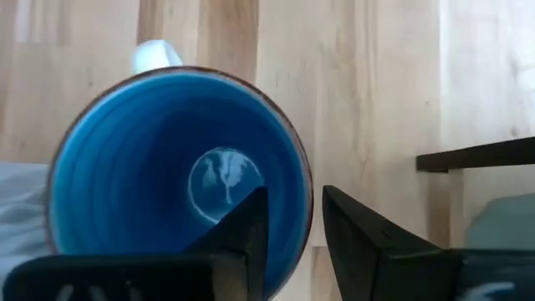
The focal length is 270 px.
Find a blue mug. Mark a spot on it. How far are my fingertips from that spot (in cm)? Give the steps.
Where the fingertips would meet: pixel (299, 197), depth ≈ 10.9 cm
Blue mug: pixel (153, 124), depth ≈ 11.2 cm
Ahead = object depth − fingertip depth = 11.2 − 10.9 = 0.3 cm
Right of the fingertips ≈ -6.0 cm
Down from the fingertips ≈ -3.0 cm
Distance = √(ahead² + right² + down²) = √(0.3² + (-6.0)² + (-3.0)²) = 6.7 cm
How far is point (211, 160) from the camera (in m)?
0.166
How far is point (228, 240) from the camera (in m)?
0.063
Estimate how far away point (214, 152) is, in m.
0.165
